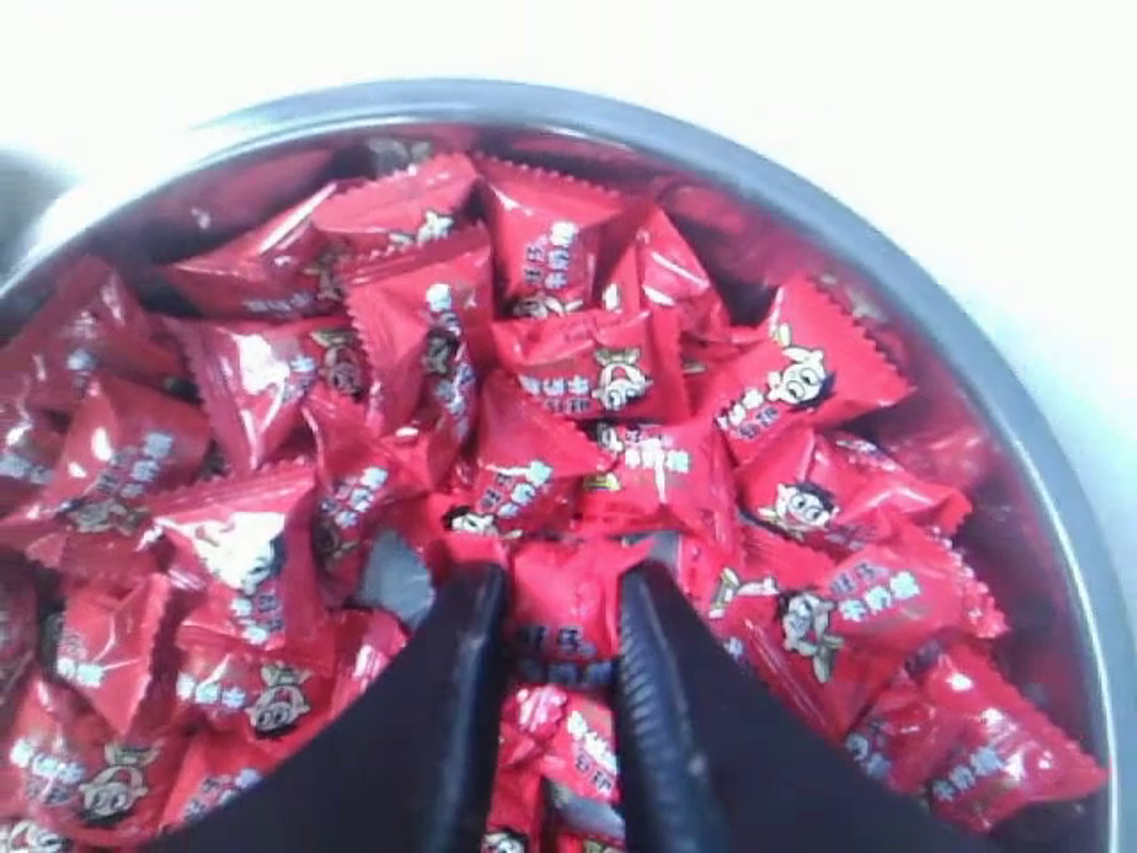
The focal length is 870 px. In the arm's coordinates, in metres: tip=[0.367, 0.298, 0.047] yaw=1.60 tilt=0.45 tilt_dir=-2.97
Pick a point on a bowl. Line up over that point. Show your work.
Bowl: at (972, 430)
Going straight down, the gripper lands at: (573, 577)
Offset right in the image ≈ 0.071 m
Offset up in the image ≈ 0.029 m
Image right, in the arm's axes = (cos(yaw), sin(yaw)) = (cos(1.60), sin(1.60)) = (-0.029, 1.000)
Image up, in the arm's axes = (-sin(yaw), cos(yaw)) = (-1.000, -0.029)
Move = offset right × image right + offset up × image up = 0.071 × (-0.029, 1.000) + 0.029 × (-1.000, -0.029) = (-0.031, 0.070) m
New position = tip + move = (0.367, 0.298) + (-0.031, 0.070) = (0.336, 0.368) m
Length of the move = √((-0.031)² + 0.070²) = 0.077 m
Lined up to begin with (within 0.02 m)? 0.077 ≥ 0.02, so no
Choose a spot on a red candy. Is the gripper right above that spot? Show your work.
Red candy: at (109, 635)
Going straight down, the gripper lands at: (573, 577)
Offset right in the image ≈ -0.086 m
Offset up in the image ≈ -0.012 m
Image right, in the arm's axes = (cos(yaw), sin(yaw)) = (cos(1.60), sin(1.60)) = (-0.029, 1.000)
Image up, in the arm's axes = (-sin(yaw), cos(yaw)) = (-1.000, -0.029)
Move = offset right × image right + offset up × image up = -0.086 × (-0.029, 1.000) + (-0.012) × (-1.000, -0.029) = (0.014, -0.086) m
New position = tip + move = (0.367, 0.298) + (0.014, -0.086) = (0.381, 0.212) m
Length of the move = √(0.014² + (-0.086)²) = 0.087 m
Lined up (within 0.02 m)? 0.087 ≥ 0.02, so no
